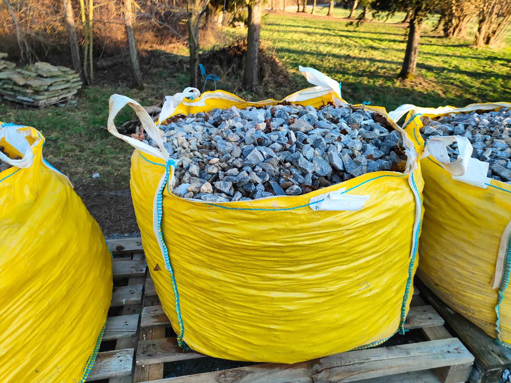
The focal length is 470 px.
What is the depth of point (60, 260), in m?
1.413
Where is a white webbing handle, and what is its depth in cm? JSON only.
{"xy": [145, 124], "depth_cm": 138.2}
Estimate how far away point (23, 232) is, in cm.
130.7
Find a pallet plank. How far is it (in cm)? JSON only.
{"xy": [410, 321], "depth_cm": 166.8}
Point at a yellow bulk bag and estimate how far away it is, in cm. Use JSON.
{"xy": [277, 251], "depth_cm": 127.6}
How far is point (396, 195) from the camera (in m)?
1.344
